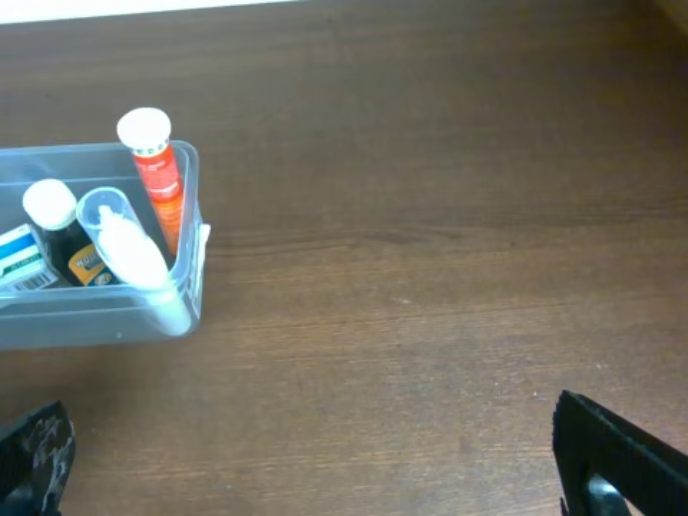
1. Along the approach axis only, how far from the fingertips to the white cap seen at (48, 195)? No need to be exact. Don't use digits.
Twenty-three centimetres
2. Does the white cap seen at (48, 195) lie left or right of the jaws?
Left
